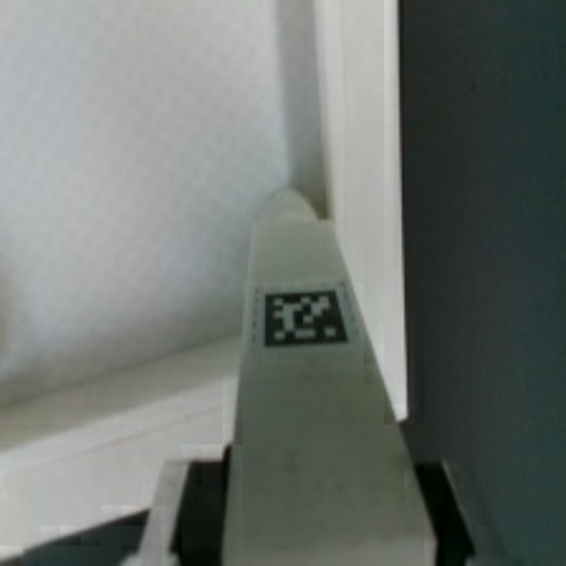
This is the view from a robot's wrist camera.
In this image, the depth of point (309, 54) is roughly 0.171 meters.
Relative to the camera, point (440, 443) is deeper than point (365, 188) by 0.055 meters.
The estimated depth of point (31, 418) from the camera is 0.178 meters.
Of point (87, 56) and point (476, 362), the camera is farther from point (476, 362).
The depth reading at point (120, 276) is 0.181 meters.
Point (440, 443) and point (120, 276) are 0.168 meters apart.
